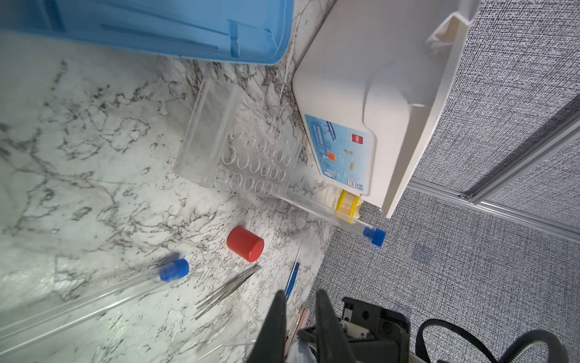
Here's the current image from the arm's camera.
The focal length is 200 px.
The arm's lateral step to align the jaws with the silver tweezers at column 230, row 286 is 3.6 inches to the left.
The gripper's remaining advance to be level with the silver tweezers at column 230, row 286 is 5.2 inches.
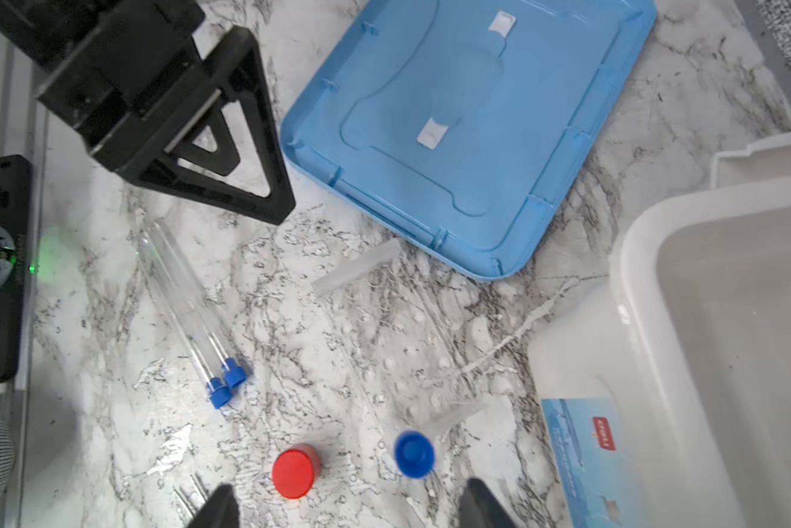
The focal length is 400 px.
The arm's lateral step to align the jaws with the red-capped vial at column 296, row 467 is 1.1 inches to the left.
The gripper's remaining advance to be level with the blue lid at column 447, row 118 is 13.0 inches.
